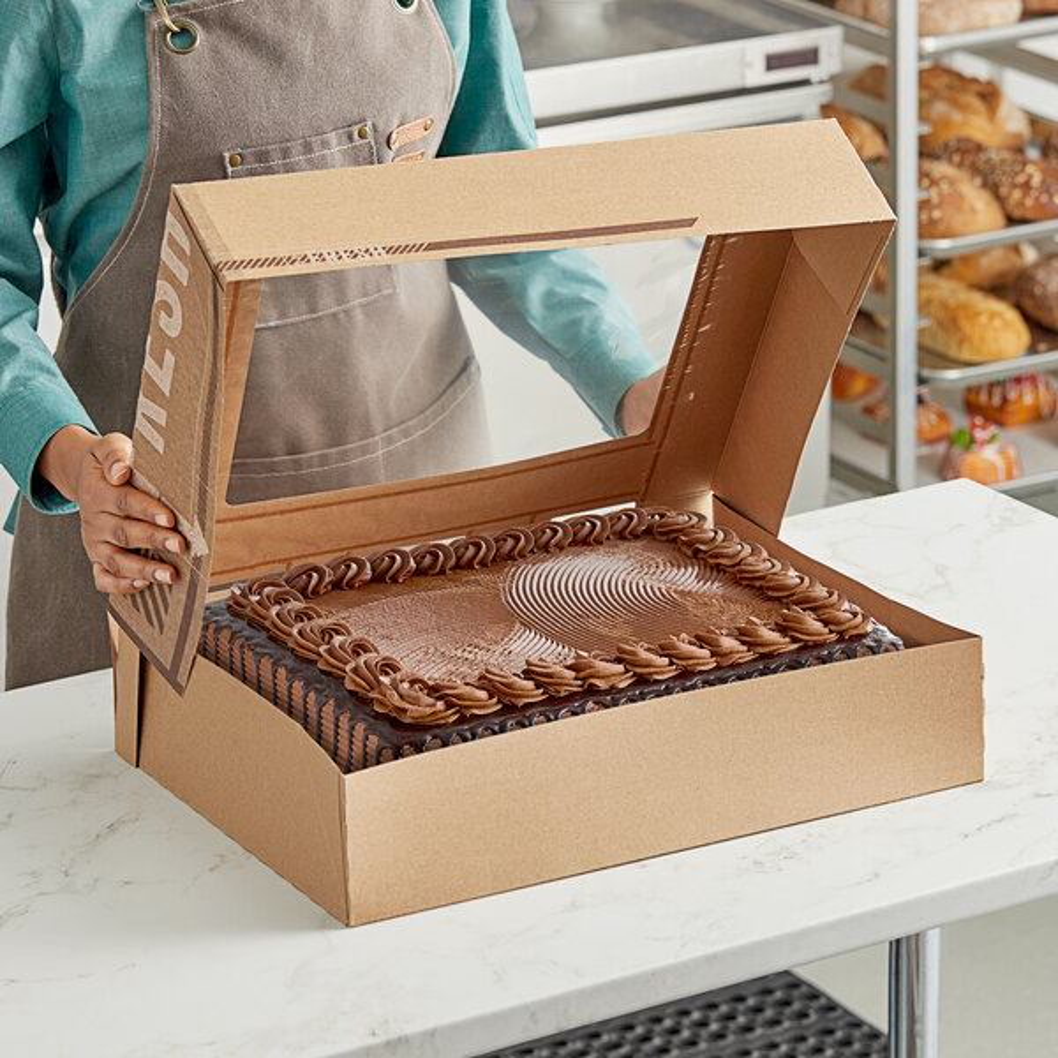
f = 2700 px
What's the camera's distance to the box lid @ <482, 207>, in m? approx. 1.788 m
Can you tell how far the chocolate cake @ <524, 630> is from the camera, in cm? approx. 196.7 cm
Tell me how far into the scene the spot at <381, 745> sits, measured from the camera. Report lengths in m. approx. 1.788 m
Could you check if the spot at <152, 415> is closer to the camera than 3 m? yes
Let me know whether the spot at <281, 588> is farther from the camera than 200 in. no
